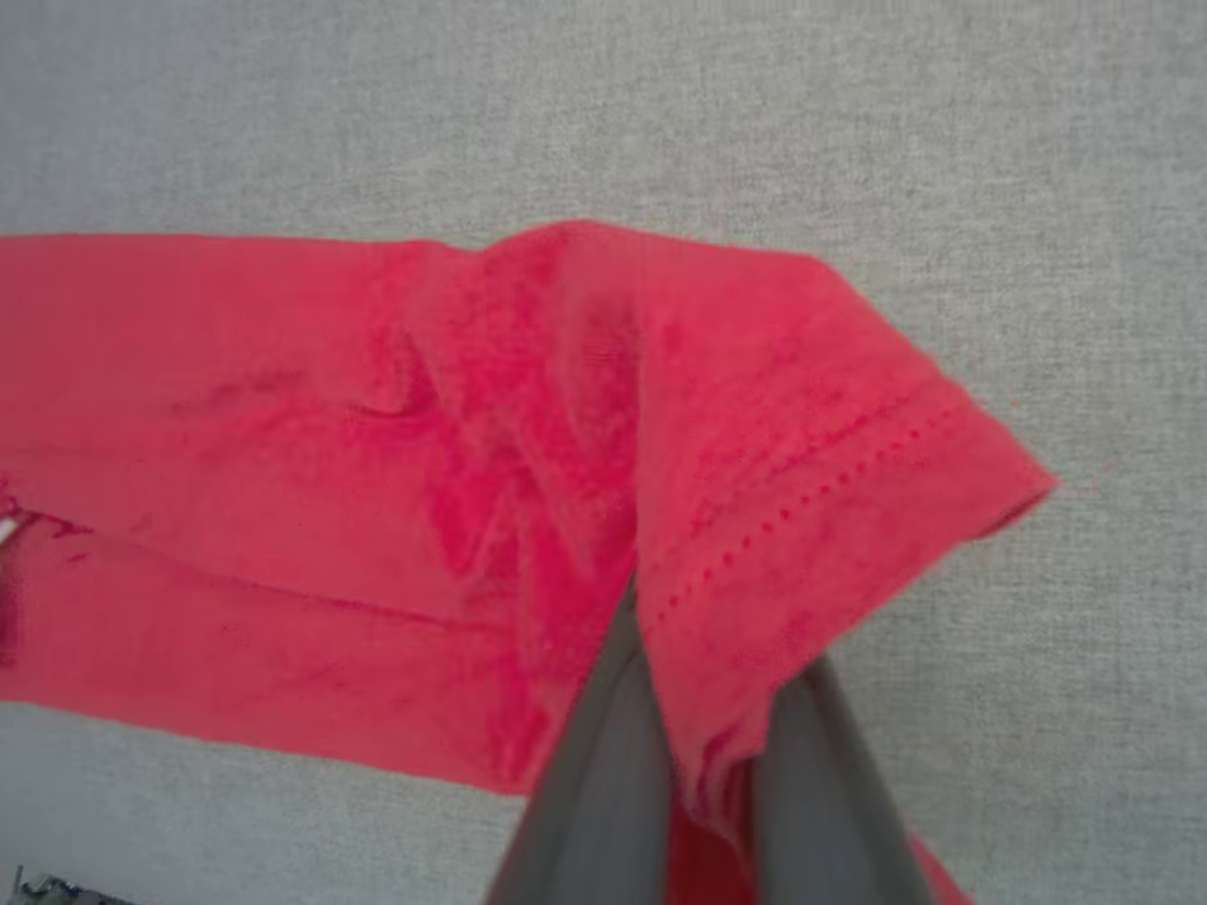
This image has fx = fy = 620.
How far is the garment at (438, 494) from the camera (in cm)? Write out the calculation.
Physical size ~ 14.2 cm
Endpoints: (385, 769), (486, 249)
Apparent size = sqrt((486 - 385)**2 + (769 - 249)**2) = 530 px
Distance = focal length * physical size / apparent size = 620 * 14.2 / 530 = 16.6 cm
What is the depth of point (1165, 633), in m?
0.129
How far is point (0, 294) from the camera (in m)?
0.191
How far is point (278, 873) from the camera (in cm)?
18.8
